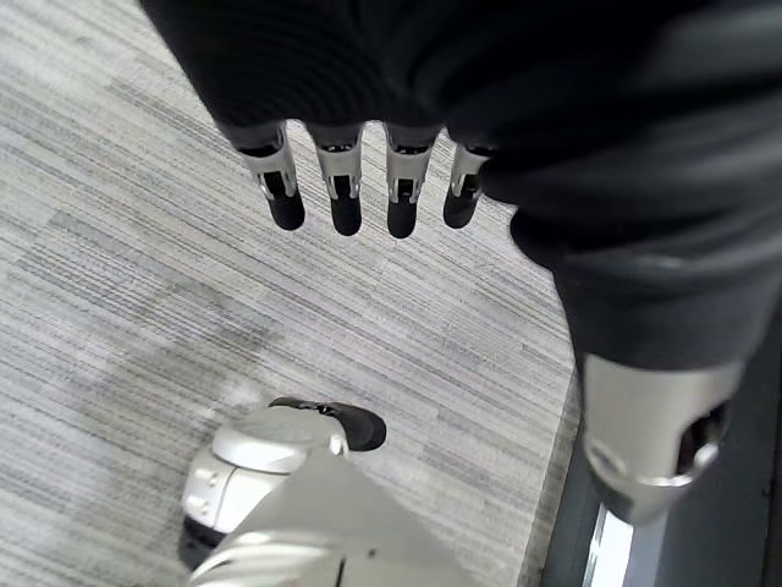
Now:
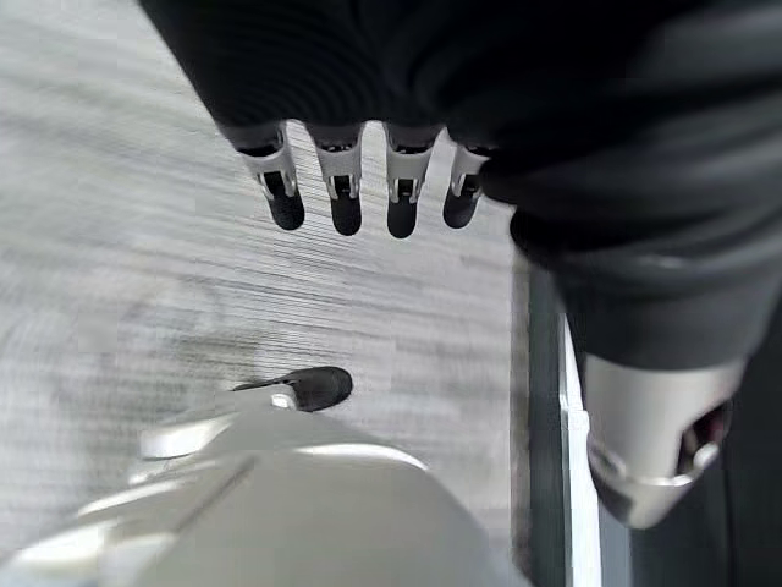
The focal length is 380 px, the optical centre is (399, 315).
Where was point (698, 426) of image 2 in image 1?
on the gripper
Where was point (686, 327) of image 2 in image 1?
on the gripper
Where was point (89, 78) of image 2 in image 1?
hidden
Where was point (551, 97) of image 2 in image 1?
on the gripper
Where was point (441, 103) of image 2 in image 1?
on the gripper
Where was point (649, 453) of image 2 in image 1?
on the gripper
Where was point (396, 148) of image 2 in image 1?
on the gripper
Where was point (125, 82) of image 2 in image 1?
hidden
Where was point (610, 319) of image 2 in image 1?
on the gripper
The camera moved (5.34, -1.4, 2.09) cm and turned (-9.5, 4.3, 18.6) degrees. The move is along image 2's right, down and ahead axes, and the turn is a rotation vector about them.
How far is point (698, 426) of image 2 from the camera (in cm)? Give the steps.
Match in image 1: it moves with the camera, so can't triangulate
Depth ≈ 7.5 cm
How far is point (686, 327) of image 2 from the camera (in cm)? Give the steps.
Match in image 1: it moves with the camera, so can't triangulate
Depth ≈ 6.1 cm
